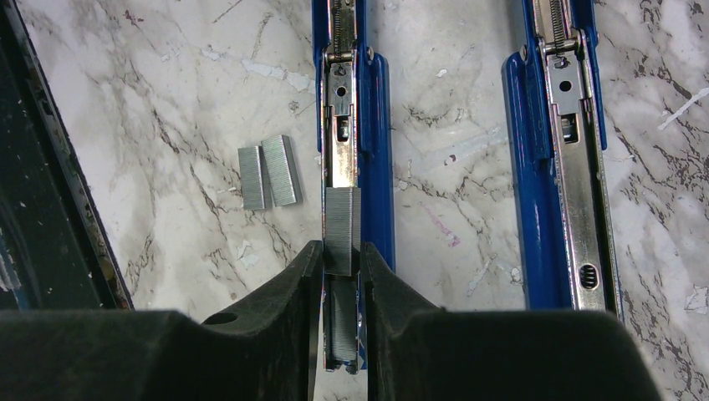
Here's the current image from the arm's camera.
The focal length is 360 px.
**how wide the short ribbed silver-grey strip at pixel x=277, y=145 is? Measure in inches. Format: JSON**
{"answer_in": 0.6}

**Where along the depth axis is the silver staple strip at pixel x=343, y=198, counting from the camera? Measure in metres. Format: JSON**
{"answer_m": 0.151}

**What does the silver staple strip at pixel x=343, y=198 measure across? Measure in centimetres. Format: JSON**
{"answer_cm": 1.5}

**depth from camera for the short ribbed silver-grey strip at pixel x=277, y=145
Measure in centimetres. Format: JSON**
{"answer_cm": 18.4}

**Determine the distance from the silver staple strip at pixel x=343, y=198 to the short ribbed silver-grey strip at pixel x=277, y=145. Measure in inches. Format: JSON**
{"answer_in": 2.2}

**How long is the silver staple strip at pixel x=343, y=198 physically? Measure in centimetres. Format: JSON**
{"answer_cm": 3.6}

